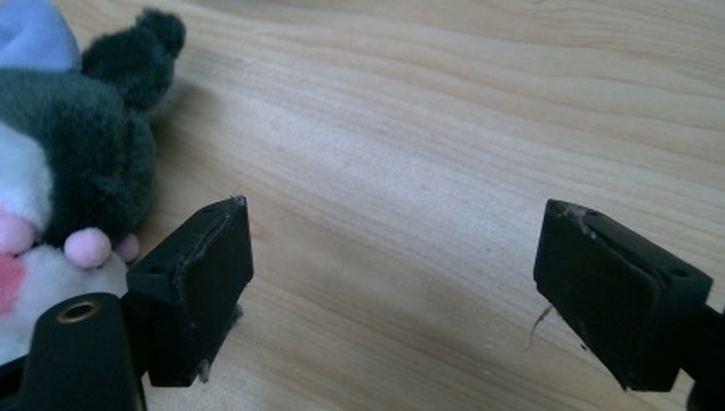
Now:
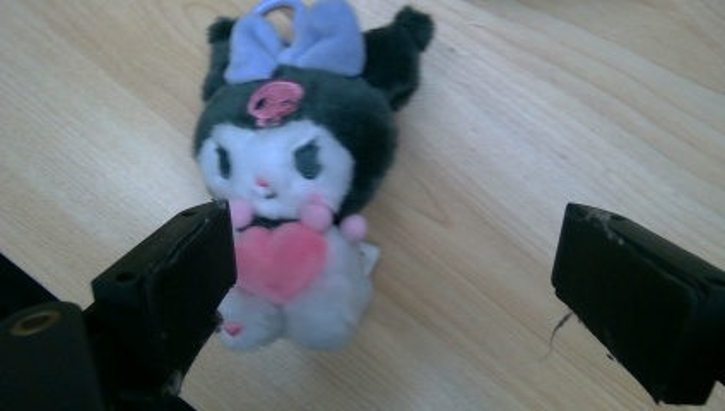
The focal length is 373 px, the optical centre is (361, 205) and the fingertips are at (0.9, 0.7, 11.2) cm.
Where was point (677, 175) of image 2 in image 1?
[509, 122]
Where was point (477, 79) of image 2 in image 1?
[270, 80]
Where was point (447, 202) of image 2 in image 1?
[259, 212]
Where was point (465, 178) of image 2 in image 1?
[277, 180]
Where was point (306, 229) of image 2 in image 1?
out of view
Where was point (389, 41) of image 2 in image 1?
[118, 38]
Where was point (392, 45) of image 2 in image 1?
[123, 40]
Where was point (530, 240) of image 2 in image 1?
[371, 230]
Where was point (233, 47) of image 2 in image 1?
out of view
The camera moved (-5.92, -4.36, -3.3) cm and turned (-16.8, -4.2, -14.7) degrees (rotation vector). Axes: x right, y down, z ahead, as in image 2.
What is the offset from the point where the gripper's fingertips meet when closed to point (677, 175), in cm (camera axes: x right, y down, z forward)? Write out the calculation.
Same point in image 1: (509, 122)
Lens distortion: small
Without the rotation = (509, 122) rotated by (16.8, 4.2, 14.7) degrees = (593, 44)
Parallax in y = 44 − 175 = -131 px
Pixels from centre = 44 − 205 = -161 px
Depth = (focal length × move down − pixels from centre × move ahead) / parallax = (373 × (-4.36) − (-161) × (-3.3)) / (-131) = (-1626.28 − 531.3) / (-131) = -2157.58 / (-131) = 16.5 cm
Right of the camera = (x − centre x) × depth / focal length = (677 − 361) × 16.5 / 373 = 14.0 cm
Down from the camera = (y − centre y) × depth / focal length = (175 − 205) × 16.5 / 373 = -1.3 cm
From the fingertips = (right, down, depth) − fingertips = (14.0, -1.3, 16.5) − (0.9, 0.7, 11.2) = (13.1, -2.0, 5.3) cm
Would closing now pinch that exact spot? no
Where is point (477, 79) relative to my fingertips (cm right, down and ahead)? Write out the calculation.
Same point in image 1: (270, 80)
Lens distortion: small
Without the rotation = (270, 80) rotated by (16.8, 4.2, 14.7) degrees = (341, -75)
Parallax in y = -75 − 79 = -154 px
Pixels from centre = -75 − 205 = -280 px
Depth = (focal length × move down − pixels from centre × move ahead) / parallax = (373 × (-4.36) − (-280) × (-3.3)) / (-154) = (-1626.28 − 924) / (-154) = -2550.28 / (-154) = 16.6 cm
Right of the camera = (x − centre x) × depth / focal length = (477 − 361) × 16.6 / 373 = 5.2 cm
Down from the camera = (y − centre y) × depth / focal length = (79 − 205) × 16.6 / 373 = -5.6 cm
From the fingertips = (right, down, depth) − fingertips = (5.2, -5.6, 16.6) − (0.9, 0.7, 11.2) = (4.3, -6.3, 5.4) cm
Would closing now pinch that exact spot? no
